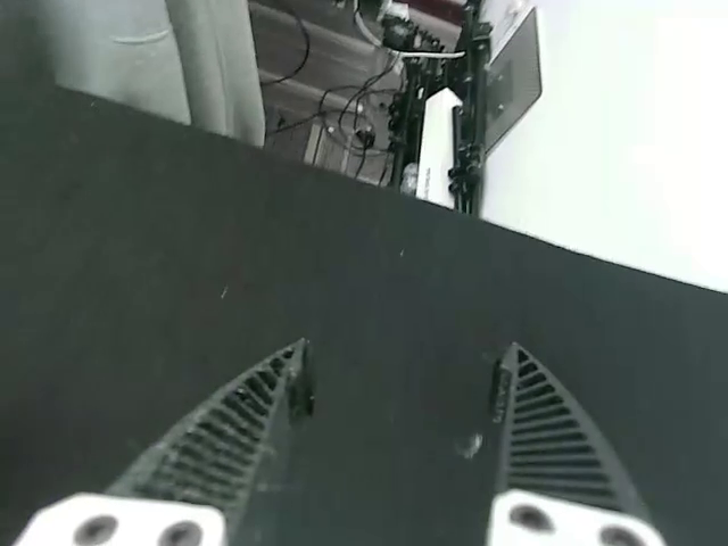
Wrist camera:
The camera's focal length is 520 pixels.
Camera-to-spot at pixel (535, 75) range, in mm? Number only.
871

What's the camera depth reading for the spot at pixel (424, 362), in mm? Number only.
333

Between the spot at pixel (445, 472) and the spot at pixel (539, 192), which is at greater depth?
spot at pixel (539, 192)

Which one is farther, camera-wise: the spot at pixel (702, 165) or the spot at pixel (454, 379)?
spot at pixel (702, 165)

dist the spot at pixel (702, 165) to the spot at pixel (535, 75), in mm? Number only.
420

